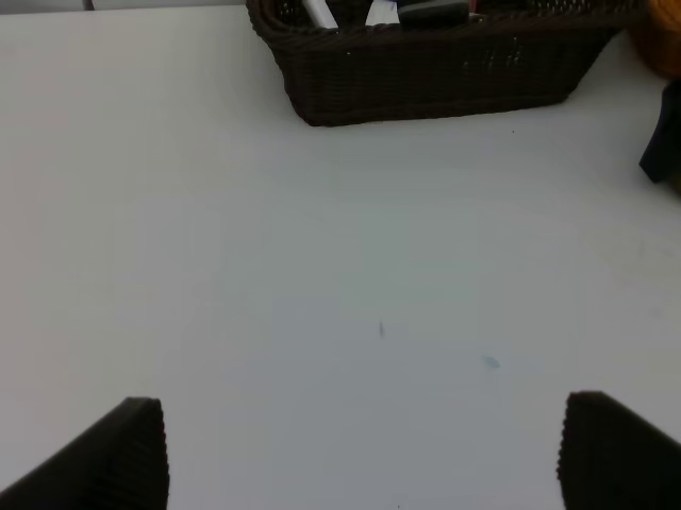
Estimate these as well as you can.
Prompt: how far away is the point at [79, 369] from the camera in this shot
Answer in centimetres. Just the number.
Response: 34

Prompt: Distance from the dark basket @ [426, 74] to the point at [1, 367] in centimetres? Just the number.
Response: 30

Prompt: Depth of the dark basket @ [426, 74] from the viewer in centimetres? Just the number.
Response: 41

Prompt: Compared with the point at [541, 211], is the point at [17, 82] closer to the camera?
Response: No.

